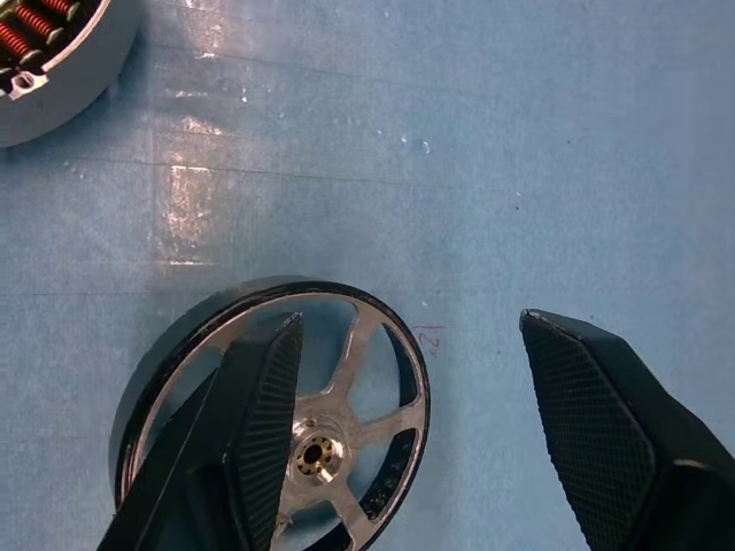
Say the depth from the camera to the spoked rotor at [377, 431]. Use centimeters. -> 14.4 cm
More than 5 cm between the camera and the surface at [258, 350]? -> yep
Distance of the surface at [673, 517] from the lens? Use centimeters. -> 6.0 cm
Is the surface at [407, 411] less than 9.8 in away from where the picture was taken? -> yep
